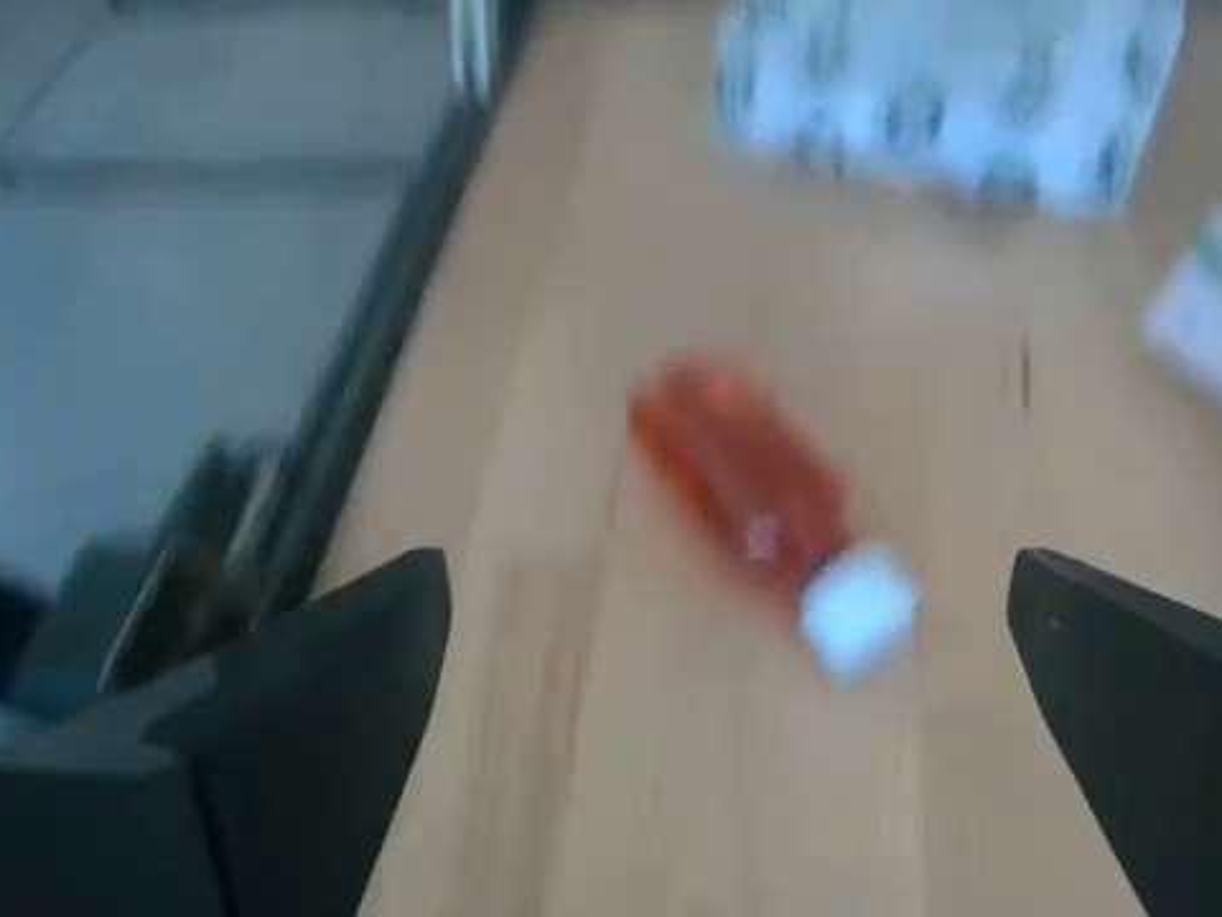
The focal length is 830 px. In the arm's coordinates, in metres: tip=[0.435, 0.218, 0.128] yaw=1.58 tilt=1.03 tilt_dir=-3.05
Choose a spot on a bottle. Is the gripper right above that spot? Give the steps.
Bottle: pixel (757, 510)
Going straight down, the gripper lands at: (775, 844)
Gap right in the picture ≈ 0.002 m
Gap up in the picture ≈ 0.086 m
Picture right, in the arm's axes = (cos(yaw), sin(yaw)) = (cos(1.58), sin(1.58)) = (-0.009, 1.000)
Picture up, in the arm's axes = (-sin(yaw), cos(yaw)) = (-1.000, -0.009)
Move = gap right × picture right + gap up × picture up = 0.002 × (-0.009, 1.000) + 0.086 × (-1.000, -0.009) = (-0.086, 0.001) m
Goal = tip + move = (0.435, 0.218) + (-0.086, 0.001) = (0.349, 0.219) m
Distance to move = √((-0.086)² + 0.001²) = 0.086 m
Lined up (within 0.02 m)? 0.086 ≥ 0.02, so no
